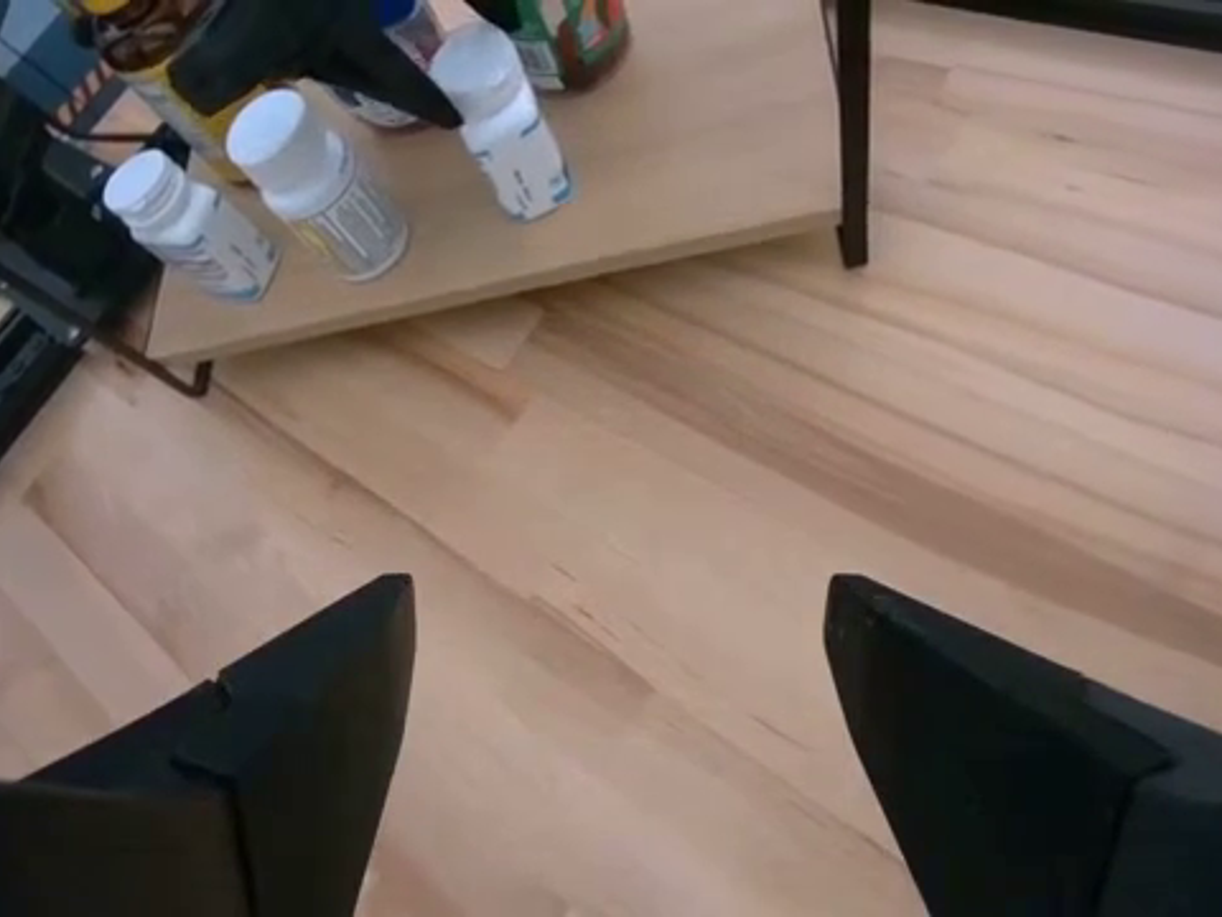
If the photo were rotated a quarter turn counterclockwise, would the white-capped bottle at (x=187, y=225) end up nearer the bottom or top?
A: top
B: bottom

B

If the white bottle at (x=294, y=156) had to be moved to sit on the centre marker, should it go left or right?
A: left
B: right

B

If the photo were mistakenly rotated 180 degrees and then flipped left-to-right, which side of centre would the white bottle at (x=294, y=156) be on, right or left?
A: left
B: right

A

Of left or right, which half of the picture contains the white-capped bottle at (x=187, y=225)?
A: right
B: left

B

